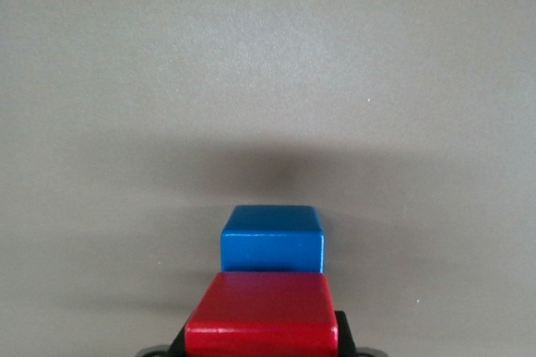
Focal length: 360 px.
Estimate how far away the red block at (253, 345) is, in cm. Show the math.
Real size ≈ 5.0 cm
Edge pixels: (185, 345), (337, 345)
Size in the image = 337 - 185 = 152 px
Depth = focal length × real size / size in the image = 360 × 5.0 / 152 = 11.8 cm
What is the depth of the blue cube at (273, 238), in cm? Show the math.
Real size ≈ 4.9 cm
Edge pixels: (221, 238), (324, 238)
Size in the image = 324 - 221 = 103 px
Depth = focal length × real size / size in the image = 360 × 4.9 / 103 = 17.1 cm
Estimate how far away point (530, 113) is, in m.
0.21
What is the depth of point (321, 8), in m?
0.19
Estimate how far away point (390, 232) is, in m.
0.22
